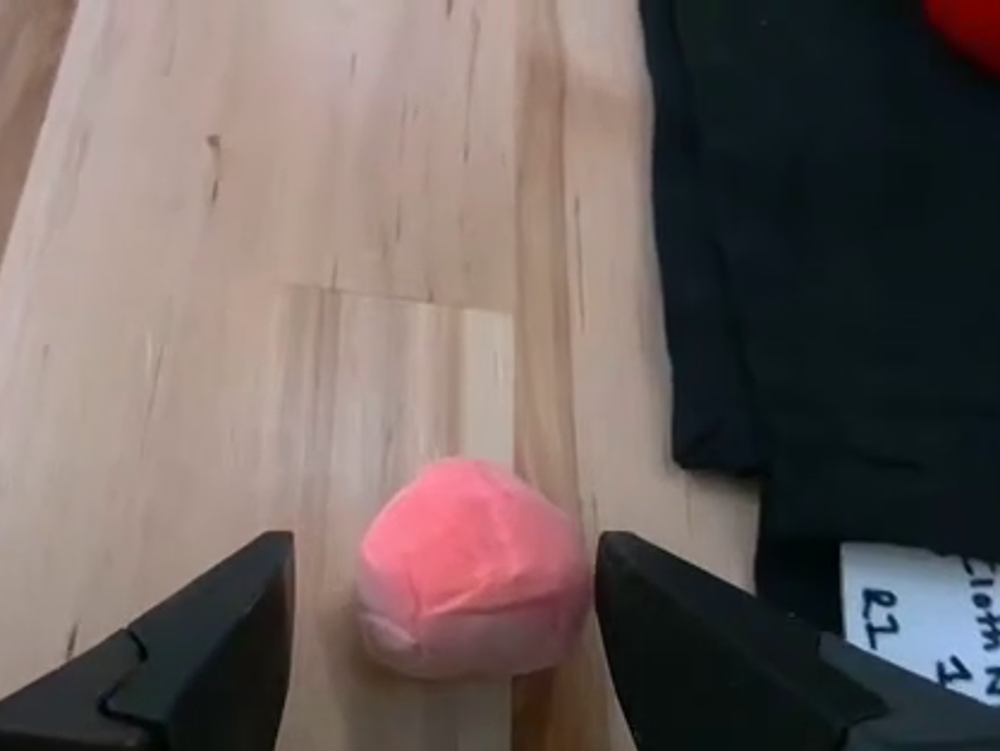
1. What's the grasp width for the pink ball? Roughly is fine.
28 millimetres.
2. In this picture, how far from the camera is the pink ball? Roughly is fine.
92 millimetres.
